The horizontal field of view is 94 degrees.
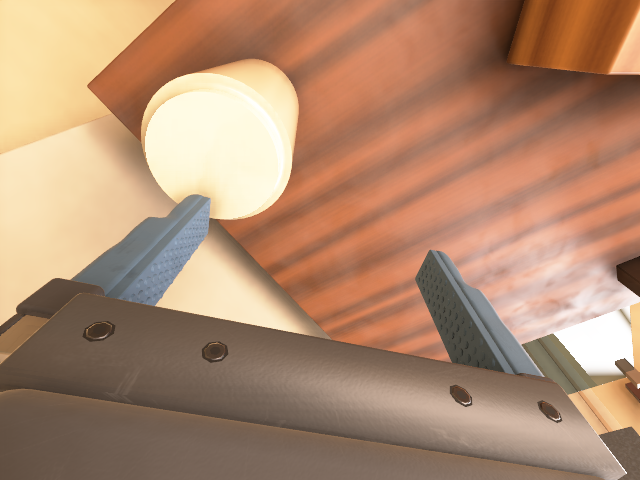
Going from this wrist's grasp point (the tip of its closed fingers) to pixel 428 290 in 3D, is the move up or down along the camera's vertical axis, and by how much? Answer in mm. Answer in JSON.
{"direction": "down", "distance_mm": 24}

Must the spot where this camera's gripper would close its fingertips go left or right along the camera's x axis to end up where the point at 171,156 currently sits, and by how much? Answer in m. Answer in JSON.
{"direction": "left", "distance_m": 0.068}

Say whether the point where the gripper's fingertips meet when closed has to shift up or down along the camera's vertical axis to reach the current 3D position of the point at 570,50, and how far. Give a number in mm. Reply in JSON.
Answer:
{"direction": "up", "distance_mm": 116}

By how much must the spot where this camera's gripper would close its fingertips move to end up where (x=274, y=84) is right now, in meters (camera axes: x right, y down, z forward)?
(-0.027, -0.092, 0.024)

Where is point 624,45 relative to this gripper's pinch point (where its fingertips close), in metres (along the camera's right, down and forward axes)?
(0.156, -0.100, 0.001)

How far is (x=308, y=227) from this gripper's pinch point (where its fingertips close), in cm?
17.2

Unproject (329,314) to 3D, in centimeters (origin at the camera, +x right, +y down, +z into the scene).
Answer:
(1.3, 9.9, 39.9)

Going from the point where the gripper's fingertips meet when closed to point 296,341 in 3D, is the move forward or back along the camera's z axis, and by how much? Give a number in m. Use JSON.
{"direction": "back", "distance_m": 0.089}

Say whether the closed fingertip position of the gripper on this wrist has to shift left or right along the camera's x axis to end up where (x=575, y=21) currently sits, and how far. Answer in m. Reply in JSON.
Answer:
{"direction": "right", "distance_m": 0.153}

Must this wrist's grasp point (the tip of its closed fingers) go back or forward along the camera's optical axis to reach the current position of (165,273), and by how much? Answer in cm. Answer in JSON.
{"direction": "back", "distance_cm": 4.8}

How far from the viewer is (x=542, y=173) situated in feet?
0.977

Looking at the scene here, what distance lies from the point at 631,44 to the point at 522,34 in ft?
0.290

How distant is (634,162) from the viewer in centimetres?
29.5

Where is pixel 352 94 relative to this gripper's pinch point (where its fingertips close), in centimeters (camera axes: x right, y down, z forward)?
(2.7, -12.3, 10.0)

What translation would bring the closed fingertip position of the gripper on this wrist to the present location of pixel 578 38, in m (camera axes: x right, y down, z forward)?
(0.153, -0.120, 0.024)

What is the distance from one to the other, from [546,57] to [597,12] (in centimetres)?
3.6

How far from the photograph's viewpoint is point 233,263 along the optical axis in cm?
39.6

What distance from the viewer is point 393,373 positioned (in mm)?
62

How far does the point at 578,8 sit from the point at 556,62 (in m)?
0.028

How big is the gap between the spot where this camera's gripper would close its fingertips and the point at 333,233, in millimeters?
177
